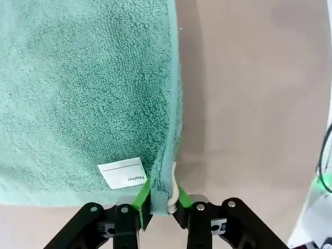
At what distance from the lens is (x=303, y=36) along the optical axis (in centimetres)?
11.4

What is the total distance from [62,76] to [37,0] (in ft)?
0.193

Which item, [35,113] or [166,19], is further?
[35,113]

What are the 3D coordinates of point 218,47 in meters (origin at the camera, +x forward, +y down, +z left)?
(0.120, -0.049, -0.034)

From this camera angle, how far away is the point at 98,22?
4.15 inches

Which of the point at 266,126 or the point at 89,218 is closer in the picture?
the point at 89,218

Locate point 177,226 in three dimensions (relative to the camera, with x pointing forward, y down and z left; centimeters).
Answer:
(17.2, 9.5, -1.1)

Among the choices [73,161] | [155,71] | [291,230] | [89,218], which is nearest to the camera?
[89,218]

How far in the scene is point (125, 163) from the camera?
0.142 metres

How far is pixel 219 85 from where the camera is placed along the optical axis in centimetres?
12.9

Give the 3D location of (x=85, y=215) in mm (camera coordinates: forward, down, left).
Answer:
(95, 49, 43)

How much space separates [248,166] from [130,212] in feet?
0.324

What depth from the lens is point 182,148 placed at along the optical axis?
14.4cm

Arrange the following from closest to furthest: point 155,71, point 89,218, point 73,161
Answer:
point 89,218, point 155,71, point 73,161

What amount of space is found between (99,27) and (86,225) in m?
0.111

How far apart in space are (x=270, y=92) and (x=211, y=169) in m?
0.073

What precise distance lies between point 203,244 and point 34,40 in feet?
0.507

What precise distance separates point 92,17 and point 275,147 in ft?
0.521

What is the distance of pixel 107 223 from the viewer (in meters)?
0.095

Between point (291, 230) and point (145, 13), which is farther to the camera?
point (291, 230)

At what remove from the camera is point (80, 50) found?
0.113 meters

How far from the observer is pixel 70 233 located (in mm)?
81

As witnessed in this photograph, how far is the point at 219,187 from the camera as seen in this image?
0.156 meters
